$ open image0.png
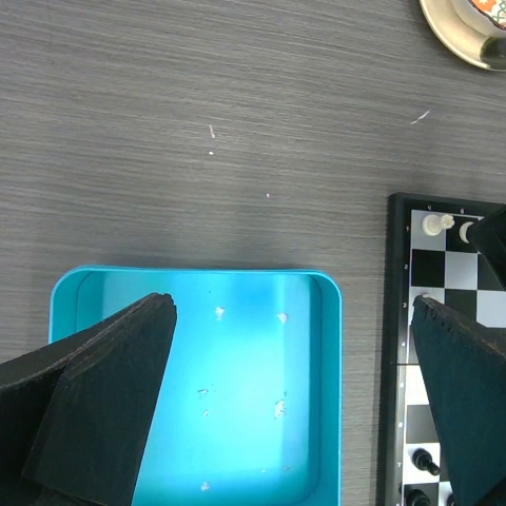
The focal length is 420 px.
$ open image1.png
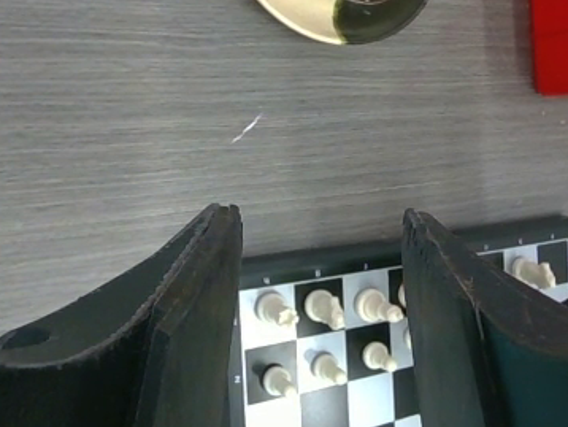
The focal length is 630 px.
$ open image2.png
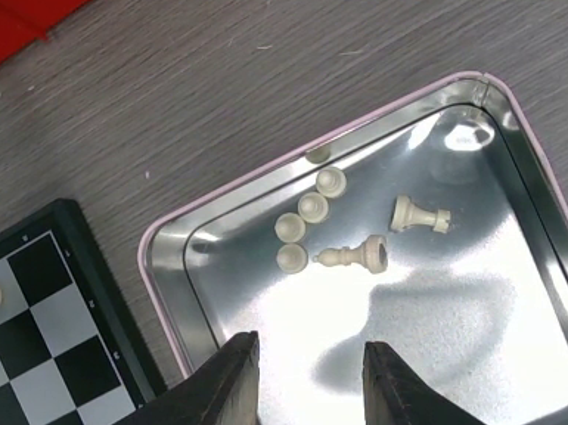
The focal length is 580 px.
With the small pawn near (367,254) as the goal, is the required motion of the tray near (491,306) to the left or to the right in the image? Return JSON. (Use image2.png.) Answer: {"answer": "left"}
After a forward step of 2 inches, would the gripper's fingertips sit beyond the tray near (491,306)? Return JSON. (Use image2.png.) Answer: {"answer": false}
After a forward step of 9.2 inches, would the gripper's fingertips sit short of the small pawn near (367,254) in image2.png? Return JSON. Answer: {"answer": false}
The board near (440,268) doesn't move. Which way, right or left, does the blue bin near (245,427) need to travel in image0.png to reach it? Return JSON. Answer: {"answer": "right"}
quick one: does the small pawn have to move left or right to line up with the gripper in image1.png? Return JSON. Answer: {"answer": "left"}
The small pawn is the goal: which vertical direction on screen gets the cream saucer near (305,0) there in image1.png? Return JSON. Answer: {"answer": "down"}
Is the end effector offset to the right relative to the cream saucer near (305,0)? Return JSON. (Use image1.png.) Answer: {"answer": true}
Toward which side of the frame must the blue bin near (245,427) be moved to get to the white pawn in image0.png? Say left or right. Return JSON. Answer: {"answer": "right"}
